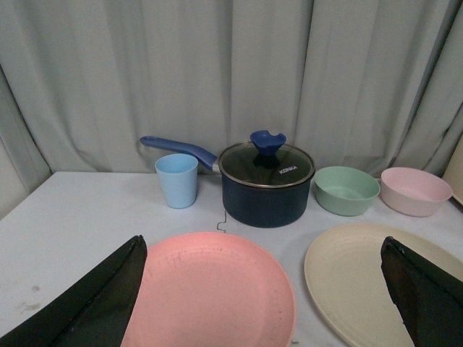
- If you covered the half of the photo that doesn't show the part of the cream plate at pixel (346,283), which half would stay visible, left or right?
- Right.
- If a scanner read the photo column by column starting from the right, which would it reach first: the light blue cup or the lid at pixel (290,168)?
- The lid.
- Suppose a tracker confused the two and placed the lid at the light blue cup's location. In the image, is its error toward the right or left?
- Left.
